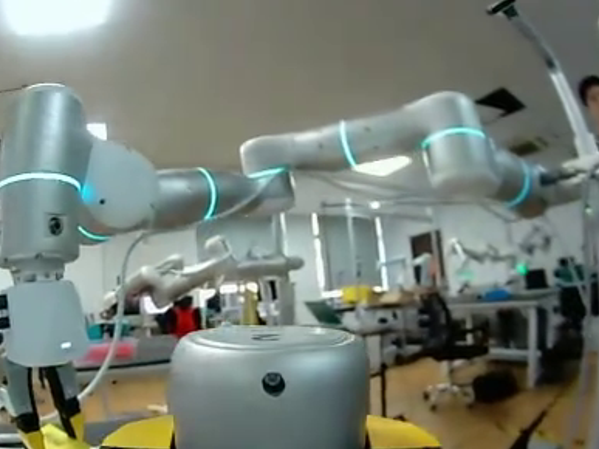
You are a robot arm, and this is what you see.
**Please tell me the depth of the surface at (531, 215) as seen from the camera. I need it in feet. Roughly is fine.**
2 ft.

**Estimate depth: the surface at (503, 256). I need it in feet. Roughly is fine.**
10 ft.

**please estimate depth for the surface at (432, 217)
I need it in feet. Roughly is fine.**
18 ft.

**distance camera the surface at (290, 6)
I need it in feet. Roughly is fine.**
6 ft.

